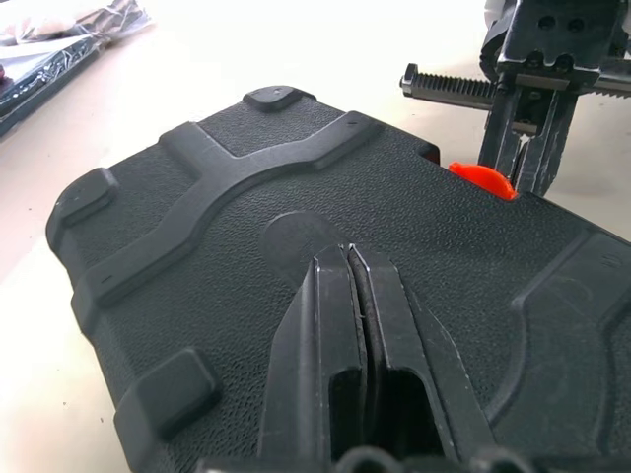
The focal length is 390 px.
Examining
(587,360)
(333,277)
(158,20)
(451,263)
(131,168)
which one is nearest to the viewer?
(333,277)

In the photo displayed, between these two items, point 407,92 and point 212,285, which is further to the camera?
point 407,92

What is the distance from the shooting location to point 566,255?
0.117 m

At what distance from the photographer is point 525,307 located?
108mm

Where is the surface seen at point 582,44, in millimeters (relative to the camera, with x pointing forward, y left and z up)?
(139, -97, 70)

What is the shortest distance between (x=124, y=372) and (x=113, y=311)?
24 mm

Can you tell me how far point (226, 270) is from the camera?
131mm

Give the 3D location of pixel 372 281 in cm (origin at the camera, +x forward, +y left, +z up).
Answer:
(7.4, -1.1, -0.8)

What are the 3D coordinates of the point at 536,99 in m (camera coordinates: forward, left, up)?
(0.154, -0.089, 0.055)

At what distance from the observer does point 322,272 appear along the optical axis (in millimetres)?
76

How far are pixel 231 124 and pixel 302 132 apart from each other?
37 mm

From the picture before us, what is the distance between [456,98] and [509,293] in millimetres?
113

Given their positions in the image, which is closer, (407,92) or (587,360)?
(587,360)

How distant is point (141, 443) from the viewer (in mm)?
101

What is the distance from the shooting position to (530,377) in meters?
0.097

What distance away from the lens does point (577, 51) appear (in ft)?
0.457

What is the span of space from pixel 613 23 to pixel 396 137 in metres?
0.084

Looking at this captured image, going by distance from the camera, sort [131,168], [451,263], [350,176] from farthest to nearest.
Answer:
1. [131,168]
2. [350,176]
3. [451,263]

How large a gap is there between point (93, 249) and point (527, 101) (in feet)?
0.604

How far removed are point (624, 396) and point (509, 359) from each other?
2.6 cm

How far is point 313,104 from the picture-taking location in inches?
7.26

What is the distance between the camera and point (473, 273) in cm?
11.7

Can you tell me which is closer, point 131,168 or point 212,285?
point 212,285
